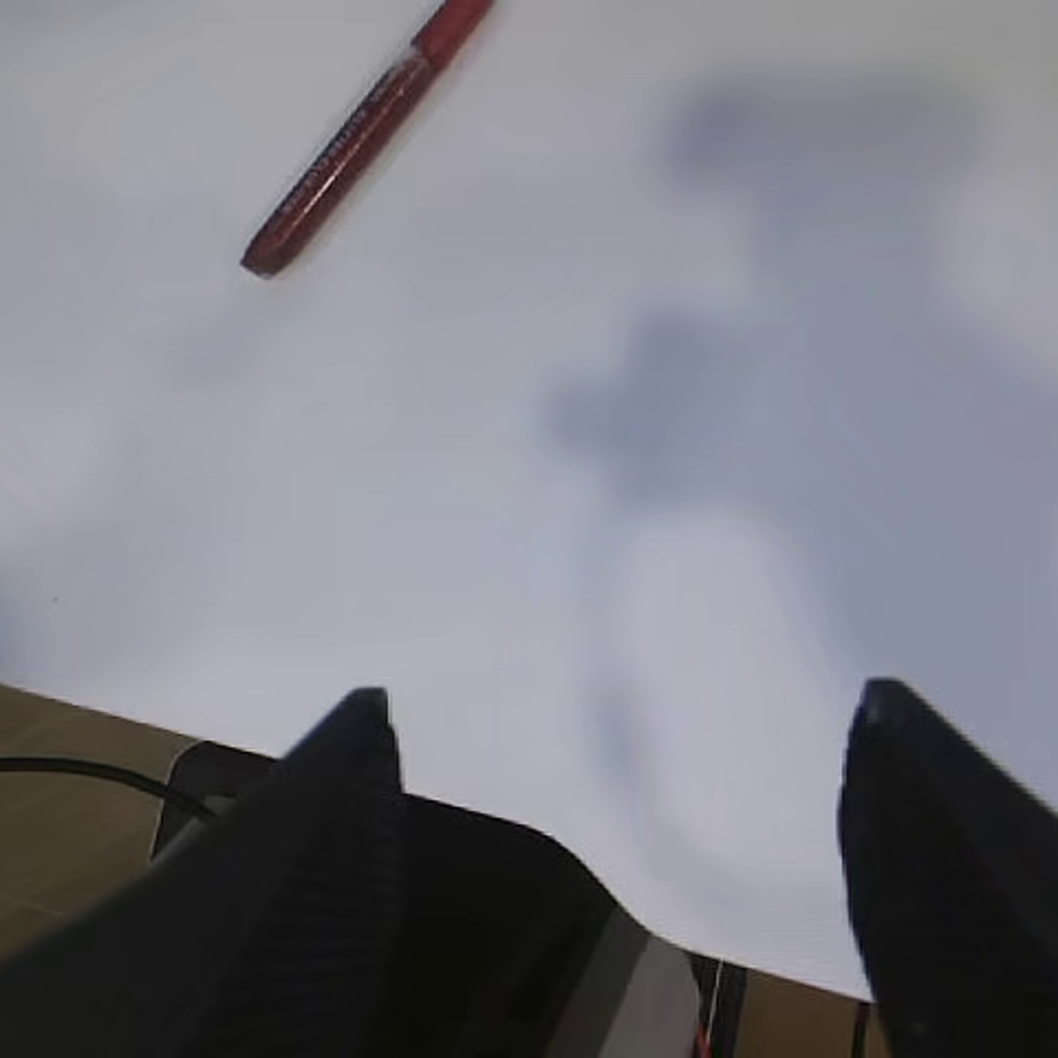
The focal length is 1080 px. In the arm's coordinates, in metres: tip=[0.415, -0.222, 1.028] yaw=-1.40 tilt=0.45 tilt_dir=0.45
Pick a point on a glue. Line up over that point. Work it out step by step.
Glue: at (364, 133)
Going straight down, the gripper lands at: (698, 568)
Error right in the image ~ -0.115 m
Error up in the image ~ 0.151 m
Image right, in the arm's axes = (cos(yaw), sin(yaw)) = (cos(-1.40), sin(-1.40)) = (0.170, -0.985)
Image up, in the arm's axes = (-sin(yaw), cos(yaw)) = (0.985, 0.170)
Move = error right * image right + error up * image up = -0.115 * (0.170, -0.985) + 0.151 * (0.985, 0.170) = (0.129, 0.139) m
Goal = tip + move = (0.415, -0.222) + (0.129, 0.139) = (0.544, -0.083) m
Length of the move = sqrt(0.129**2 + 0.139**2) = 0.190 m
Lined up already (within 0.02 m)? 0.190 >= 0.02, so no
